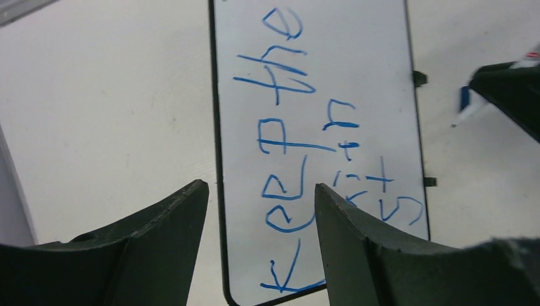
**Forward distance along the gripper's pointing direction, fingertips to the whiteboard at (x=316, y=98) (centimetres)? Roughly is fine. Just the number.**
16

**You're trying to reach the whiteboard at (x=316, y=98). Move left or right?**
right

